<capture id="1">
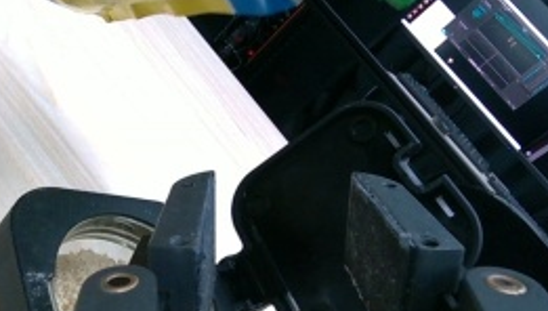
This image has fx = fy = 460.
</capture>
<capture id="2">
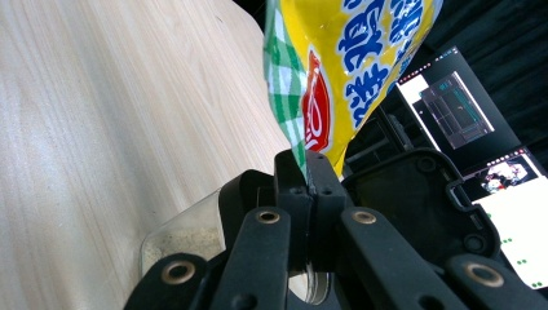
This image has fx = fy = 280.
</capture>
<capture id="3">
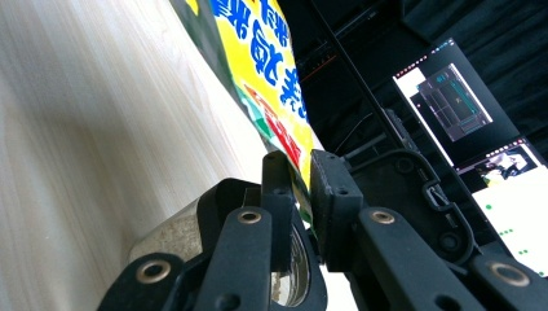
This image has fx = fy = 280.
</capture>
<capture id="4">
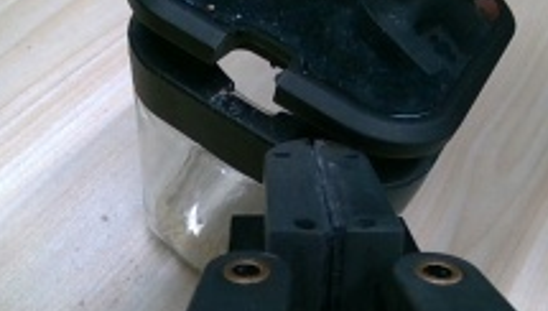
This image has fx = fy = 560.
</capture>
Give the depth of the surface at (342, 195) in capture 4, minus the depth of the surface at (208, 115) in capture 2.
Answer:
-0.20 metres
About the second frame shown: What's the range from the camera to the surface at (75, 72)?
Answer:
~0.18 metres
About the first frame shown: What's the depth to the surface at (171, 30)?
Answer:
~0.57 metres
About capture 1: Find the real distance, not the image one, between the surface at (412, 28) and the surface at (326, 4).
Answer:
~0.58 metres
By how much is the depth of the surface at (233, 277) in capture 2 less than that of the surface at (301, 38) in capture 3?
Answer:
1.69 metres
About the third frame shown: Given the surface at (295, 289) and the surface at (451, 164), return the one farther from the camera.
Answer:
the surface at (451, 164)
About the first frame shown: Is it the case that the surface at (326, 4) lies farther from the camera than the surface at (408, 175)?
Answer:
yes
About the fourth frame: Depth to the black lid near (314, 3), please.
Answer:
~0.13 metres
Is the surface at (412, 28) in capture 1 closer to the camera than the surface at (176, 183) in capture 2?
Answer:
no
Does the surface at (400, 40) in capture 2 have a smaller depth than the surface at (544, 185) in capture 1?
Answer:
yes
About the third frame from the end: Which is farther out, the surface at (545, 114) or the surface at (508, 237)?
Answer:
the surface at (545, 114)
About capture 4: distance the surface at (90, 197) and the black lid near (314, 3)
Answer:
~0.11 metres
